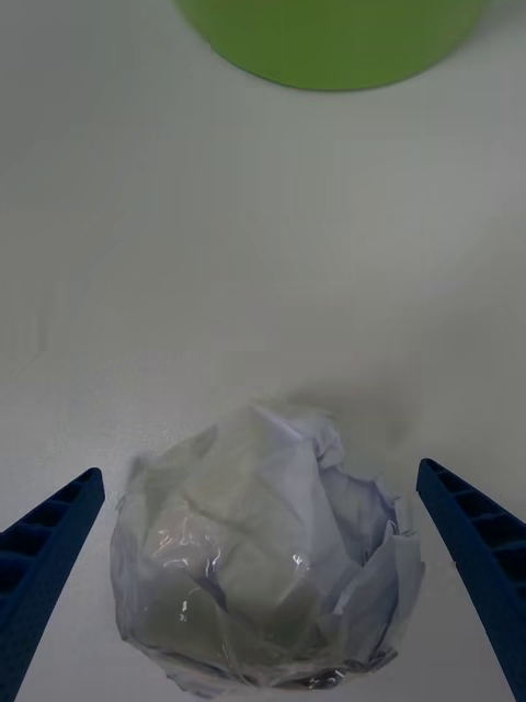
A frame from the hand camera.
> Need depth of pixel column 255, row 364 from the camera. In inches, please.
Approximately 6.4 inches
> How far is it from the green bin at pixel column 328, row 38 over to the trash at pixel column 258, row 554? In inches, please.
Approximately 6.8 inches
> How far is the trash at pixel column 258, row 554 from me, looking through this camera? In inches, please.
Approximately 3.4 inches
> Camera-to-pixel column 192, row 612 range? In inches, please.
Approximately 3.5 inches
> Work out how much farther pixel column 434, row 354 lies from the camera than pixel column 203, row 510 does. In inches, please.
Approximately 2.7 inches
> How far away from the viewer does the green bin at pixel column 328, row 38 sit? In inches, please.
Approximately 6.1 inches
